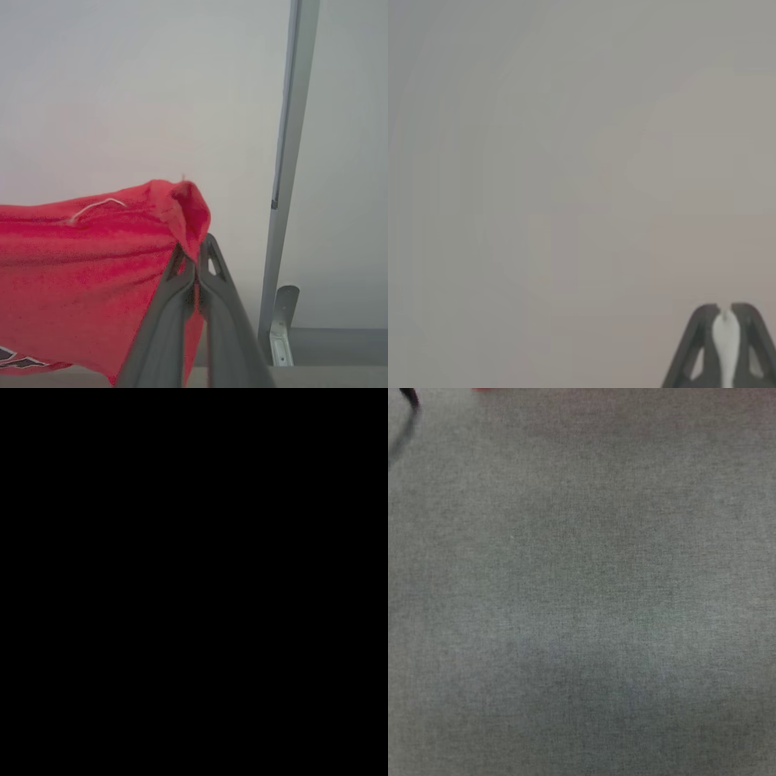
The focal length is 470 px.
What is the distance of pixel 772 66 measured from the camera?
294mm

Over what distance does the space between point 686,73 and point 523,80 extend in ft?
0.308

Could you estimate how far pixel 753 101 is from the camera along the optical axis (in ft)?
0.978

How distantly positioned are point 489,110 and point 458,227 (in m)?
0.072

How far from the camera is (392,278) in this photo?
0.318 meters

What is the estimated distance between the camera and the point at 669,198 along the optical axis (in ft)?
0.995

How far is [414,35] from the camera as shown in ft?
0.932

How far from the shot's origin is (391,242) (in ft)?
1.026

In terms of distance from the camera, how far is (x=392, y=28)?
0.930 ft

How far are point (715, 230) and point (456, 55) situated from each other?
18.3cm

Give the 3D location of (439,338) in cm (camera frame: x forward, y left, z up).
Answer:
(32.8, 8.8, -9.2)

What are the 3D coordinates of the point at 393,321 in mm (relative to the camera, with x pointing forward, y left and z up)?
(325, 113, -79)

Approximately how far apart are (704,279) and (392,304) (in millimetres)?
196

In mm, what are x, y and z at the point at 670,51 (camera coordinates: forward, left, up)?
(285, -53, 87)

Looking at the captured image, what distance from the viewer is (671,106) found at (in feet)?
0.957

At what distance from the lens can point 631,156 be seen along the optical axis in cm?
29.7

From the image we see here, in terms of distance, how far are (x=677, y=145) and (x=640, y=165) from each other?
0.090 feet

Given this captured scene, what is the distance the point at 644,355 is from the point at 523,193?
0.143 meters
